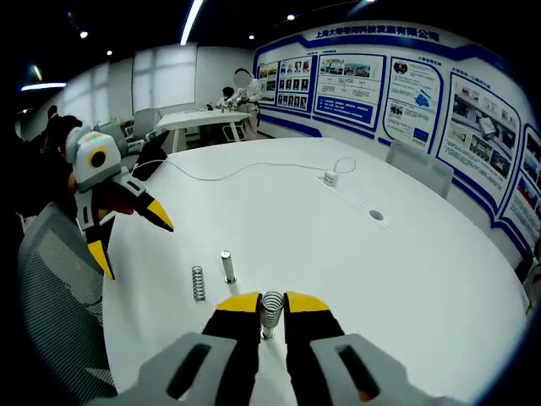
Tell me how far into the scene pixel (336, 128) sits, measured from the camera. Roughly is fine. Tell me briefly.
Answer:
8 feet, roughly.
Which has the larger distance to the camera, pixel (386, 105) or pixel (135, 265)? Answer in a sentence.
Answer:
Pixel (386, 105) is deeper.
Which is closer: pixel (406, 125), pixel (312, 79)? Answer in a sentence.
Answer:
It's pixel (406, 125).
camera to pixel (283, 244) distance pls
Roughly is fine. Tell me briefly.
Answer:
1 foot from the camera.
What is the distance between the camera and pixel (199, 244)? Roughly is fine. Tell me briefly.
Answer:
Maybe 1 foot.
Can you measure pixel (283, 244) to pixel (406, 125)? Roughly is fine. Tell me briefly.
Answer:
Around 7 feet.
